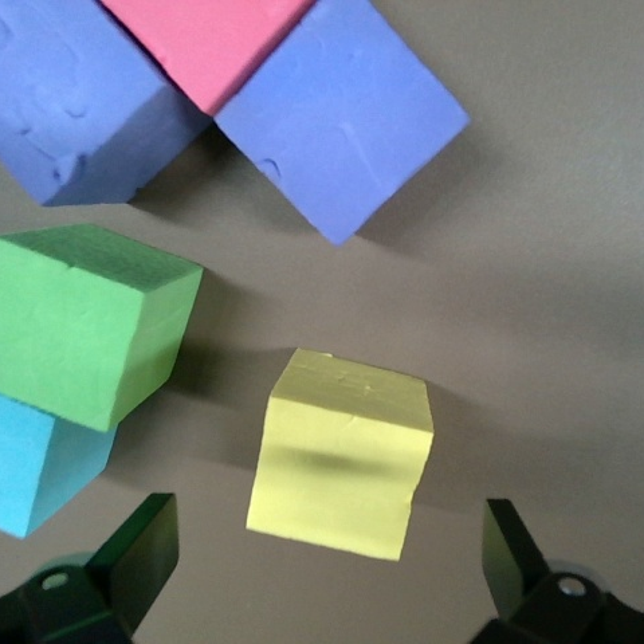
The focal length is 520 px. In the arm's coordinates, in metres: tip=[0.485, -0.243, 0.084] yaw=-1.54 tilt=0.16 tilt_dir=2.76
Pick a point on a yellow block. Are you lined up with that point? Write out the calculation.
Yellow block: at (342, 455)
Where the gripper would land: (342, 470)
Gap right in the picture ≈ 0.000 m
Gap up in the picture ≈ 0.006 m
Picture right, in the arm's axes = (cos(yaw), sin(yaw)) = (cos(-1.54), sin(-1.54)) = (0.031, -1.000)
Picture up, in the arm's axes = (-sin(yaw), cos(yaw)) = (1.000, 0.031)
Move = gap right × picture right + gap up × picture up = 0.000 × (0.031, -1.000) + 0.006 × (1.000, 0.031) = (0.006, 0.000) m
Target = tip + move = (0.485, -0.243) + (0.006, 0.000) = (0.491, -0.243) m
Length of the move = √(0.006² + 0.000²) = 0.006 m
Lined up (within 0.02 m)? 0.006 < 0.02, so yes
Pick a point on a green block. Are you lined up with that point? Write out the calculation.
Green block: at (79, 324)
Where the gripper would land: (342, 470)
Gap right in the picture ≈ -0.094 m
Gap up in the picture ≈ 0.059 m
Picture right, in the arm's axes = (cos(yaw), sin(yaw)) = (cos(-1.54), sin(-1.54)) = (0.031, -1.000)
Picture up, in the arm's axes = (-sin(yaw), cos(yaw)) = (1.000, 0.031)
Move = gap right × picture right + gap up × picture up = -0.094 × (0.031, -1.000) + 0.059 × (1.000, 0.031) = (0.056, 0.096) m
Target = tip + move = (0.485, -0.243) + (0.056, 0.096) = (0.541, -0.147) m
Length of the move = √(0.056² + 0.096²) = 0.111 m
Lined up (within 0.02 m)? 0.111 ≥ 0.02, so no
